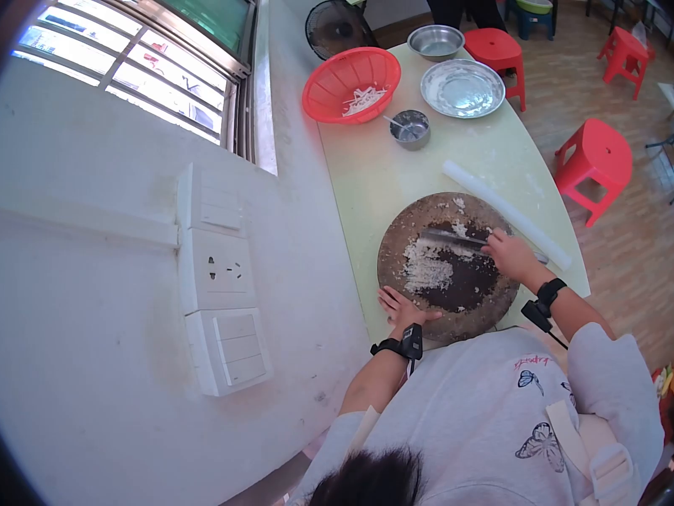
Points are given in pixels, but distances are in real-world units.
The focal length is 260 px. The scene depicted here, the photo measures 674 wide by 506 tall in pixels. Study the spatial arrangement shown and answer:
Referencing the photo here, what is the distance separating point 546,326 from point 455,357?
18.2cm

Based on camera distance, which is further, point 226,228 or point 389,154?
point 389,154

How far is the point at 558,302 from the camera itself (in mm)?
284

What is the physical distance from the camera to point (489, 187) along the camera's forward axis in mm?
535

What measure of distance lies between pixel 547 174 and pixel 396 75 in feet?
1.56

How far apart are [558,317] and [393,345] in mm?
286

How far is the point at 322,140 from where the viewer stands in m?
0.78

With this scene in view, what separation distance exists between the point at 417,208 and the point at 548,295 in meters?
0.36

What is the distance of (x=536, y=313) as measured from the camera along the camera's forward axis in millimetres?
334

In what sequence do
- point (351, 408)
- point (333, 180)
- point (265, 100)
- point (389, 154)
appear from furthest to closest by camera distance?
point (333, 180)
point (389, 154)
point (265, 100)
point (351, 408)

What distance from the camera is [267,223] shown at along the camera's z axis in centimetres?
39.7

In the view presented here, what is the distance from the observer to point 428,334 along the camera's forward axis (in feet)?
1.74

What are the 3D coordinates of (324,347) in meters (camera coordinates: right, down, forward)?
(-0.024, 0.171, 0.450)

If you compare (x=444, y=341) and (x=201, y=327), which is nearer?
(x=201, y=327)

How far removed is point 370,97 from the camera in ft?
2.33

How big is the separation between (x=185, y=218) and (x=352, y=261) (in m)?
0.49

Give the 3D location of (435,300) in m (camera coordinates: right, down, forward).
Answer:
(0.218, 0.106, 0.542)

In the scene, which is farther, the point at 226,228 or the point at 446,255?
the point at 446,255

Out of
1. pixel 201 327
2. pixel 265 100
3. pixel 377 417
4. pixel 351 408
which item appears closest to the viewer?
pixel 201 327

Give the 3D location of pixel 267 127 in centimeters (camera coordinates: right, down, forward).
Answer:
(-16.5, -29.1, 53.4)

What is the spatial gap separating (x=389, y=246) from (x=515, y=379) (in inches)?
17.52

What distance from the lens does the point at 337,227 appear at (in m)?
0.69

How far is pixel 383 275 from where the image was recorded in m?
0.60
